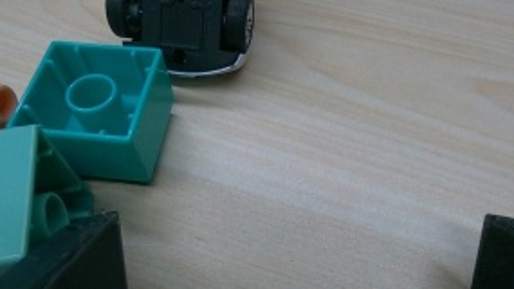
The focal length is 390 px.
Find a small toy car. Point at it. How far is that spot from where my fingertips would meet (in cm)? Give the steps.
Where the fingertips would meet: at (295, 226), depth ≈ 11.2 cm
Small toy car: at (192, 20), depth ≈ 11.6 cm
Forward = object depth − fingertip depth = 11.6 − 11.2 = 0.4 cm
Right of the fingertips ≈ -3.0 cm
Down from the fingertips ≈ -6.1 cm
Total distance = √(forward² + right² + down²) = √(0.4² + (-3.0)² + (-6.1)²) = 6.8 cm
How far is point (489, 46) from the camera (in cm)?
14.1
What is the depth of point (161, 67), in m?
0.11
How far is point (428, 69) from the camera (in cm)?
13.6
